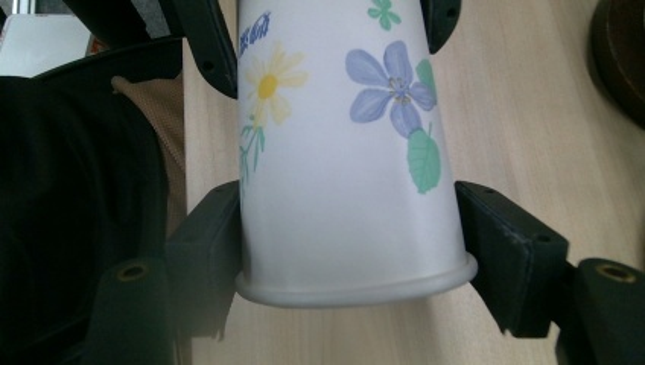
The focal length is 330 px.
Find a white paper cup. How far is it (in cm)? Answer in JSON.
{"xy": [355, 239], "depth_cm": 5.9}
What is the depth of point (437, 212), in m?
0.065
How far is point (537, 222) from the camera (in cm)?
6.9
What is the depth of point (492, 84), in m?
0.155
